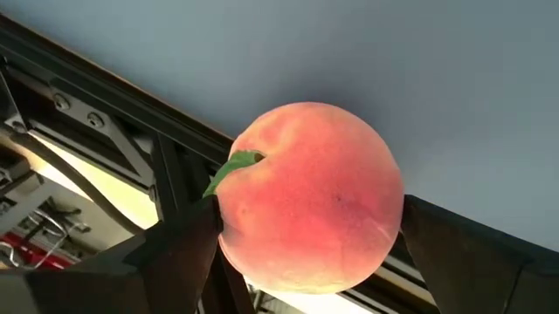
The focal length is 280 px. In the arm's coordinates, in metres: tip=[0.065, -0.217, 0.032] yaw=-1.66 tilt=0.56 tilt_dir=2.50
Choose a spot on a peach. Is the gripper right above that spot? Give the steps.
Peach: pixel (311, 200)
Going straight down, the gripper lands at: (307, 209)
Error right in the image ≈ 0.001 m
Error up in the image ≈ 0.017 m
Image right, in the arm's axes = (cos(yaw), sin(yaw)) = (cos(-1.66), sin(-1.66)) = (-0.089, -0.996)
Image up, in the arm's axes = (-sin(yaw), cos(yaw)) = (0.996, -0.089)
Move = error right · image right + error up · image up = 0.001 · (-0.089, -0.996) + 0.017 · (0.996, -0.089) = (0.017, -0.003) m
New position = tip + move = (0.065, -0.217) + (0.017, -0.003) = (0.082, -0.220) m
Length of the move = √(0.017² + (-0.003)²) = 0.017 m
Lined up (within 0.02 m)? 0.017 < 0.02, so yes
